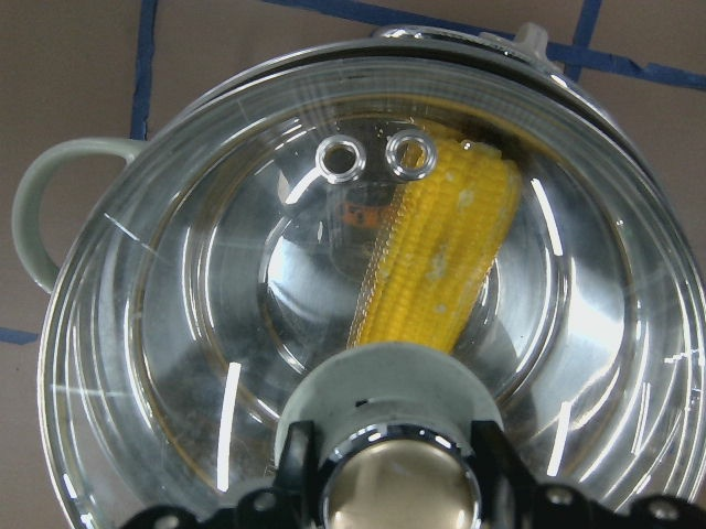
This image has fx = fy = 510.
need distance the small loop handle located at (x=28, y=209) to the pale knob located at (x=404, y=492)
(in mm) No need to be exact. -> ~172 millimetres
Can you estimate how far point (x=89, y=65) is from point (x=386, y=77)? (in mm) No need to be exact. -> Straight line: 209 millimetres.
the pale knob located at (x=404, y=492) vs the small loop handle located at (x=28, y=209), which is further away -> The small loop handle, by depth.
Which is nearer in depth, point (x=386, y=77) or point (x=73, y=24)? -> Should be point (x=386, y=77).
Which has more distance from the camera: point (x=89, y=65) or point (x=652, y=285)? -> Point (x=89, y=65), by depth.
